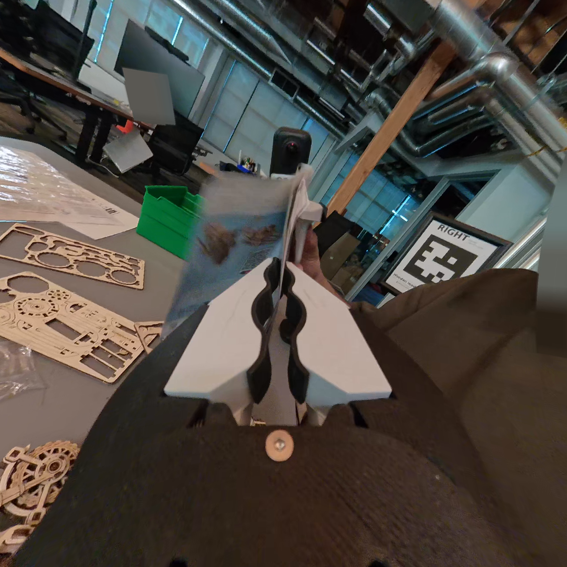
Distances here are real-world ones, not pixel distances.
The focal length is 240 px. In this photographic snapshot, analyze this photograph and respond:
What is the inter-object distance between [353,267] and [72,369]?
4.671 metres

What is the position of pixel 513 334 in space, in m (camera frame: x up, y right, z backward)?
(-0.057, 0.258, -0.267)

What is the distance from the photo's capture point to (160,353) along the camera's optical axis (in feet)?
0.245

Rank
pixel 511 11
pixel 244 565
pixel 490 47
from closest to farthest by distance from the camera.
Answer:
pixel 244 565 < pixel 490 47 < pixel 511 11

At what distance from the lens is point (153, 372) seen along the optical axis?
0.226ft

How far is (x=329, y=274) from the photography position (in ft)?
15.272

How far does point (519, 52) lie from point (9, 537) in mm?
3842

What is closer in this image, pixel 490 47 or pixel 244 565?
pixel 244 565

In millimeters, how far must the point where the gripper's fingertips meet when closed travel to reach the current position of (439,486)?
124

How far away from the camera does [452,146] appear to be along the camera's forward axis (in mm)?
3594

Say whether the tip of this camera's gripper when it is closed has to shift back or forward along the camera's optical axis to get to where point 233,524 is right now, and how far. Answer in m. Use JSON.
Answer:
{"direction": "back", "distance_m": 0.113}

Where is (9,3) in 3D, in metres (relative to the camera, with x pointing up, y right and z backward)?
(1.673, -1.641, -1.423)

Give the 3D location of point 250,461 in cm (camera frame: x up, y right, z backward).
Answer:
(-3.6, -0.7, -4.8)

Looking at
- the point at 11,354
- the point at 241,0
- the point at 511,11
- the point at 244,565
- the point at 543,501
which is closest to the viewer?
the point at 244,565

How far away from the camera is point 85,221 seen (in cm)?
43.8

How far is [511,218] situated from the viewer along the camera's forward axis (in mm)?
2581

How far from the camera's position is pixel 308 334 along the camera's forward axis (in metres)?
0.082

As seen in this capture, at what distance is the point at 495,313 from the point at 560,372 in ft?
0.299

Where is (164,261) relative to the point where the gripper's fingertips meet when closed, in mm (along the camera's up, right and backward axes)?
(30, -241, -328)

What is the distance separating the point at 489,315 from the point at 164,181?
3972 mm

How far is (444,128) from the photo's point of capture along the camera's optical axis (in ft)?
10.415

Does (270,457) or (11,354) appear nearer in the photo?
(270,457)

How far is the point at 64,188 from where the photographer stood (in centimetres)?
48.8

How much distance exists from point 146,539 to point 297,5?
552.9cm

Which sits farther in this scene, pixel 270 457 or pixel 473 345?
pixel 473 345

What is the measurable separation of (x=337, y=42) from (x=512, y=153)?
9.279 feet

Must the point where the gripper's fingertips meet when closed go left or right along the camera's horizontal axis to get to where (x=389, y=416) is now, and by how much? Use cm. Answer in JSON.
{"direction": "right", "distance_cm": 2.6}
